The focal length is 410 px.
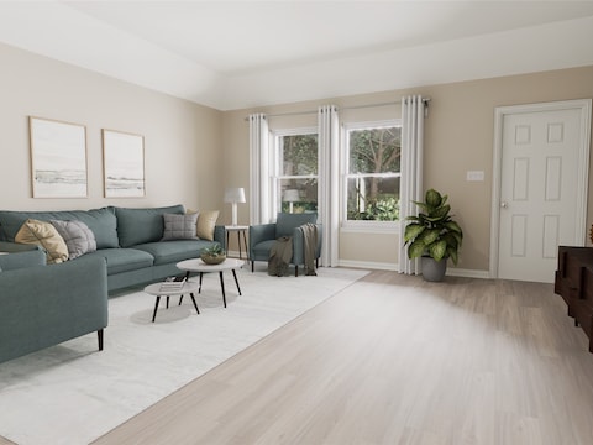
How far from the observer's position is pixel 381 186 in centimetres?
645

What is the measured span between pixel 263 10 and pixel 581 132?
417cm

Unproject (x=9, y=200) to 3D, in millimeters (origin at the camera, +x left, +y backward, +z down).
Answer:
(3118, -4420, -235)

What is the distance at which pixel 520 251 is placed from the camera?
5561 mm

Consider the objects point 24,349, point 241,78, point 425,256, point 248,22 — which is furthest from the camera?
point 241,78

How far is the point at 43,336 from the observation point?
2.61 meters

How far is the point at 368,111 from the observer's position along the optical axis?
6.34 m

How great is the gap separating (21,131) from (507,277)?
20.7ft

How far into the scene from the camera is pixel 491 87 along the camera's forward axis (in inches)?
219

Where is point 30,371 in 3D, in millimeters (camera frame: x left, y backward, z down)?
(1761, -2693, 984)

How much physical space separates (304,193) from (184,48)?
2.92 meters

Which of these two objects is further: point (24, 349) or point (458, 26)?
point (458, 26)

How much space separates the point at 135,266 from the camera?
4623 mm

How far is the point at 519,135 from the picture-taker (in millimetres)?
5467

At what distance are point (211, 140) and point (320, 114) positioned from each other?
6.91 ft

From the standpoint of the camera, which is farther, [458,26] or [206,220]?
[206,220]

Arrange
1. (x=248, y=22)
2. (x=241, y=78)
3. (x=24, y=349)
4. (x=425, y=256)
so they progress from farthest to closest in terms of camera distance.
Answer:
1. (x=241, y=78)
2. (x=425, y=256)
3. (x=248, y=22)
4. (x=24, y=349)

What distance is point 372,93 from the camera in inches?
247

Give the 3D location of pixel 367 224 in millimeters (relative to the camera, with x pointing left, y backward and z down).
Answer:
(-1135, -6531, 30)

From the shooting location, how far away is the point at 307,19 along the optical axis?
4.64m

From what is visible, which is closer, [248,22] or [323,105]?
[248,22]

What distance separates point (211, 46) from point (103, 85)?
59.9 inches

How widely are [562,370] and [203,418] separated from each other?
2.36m
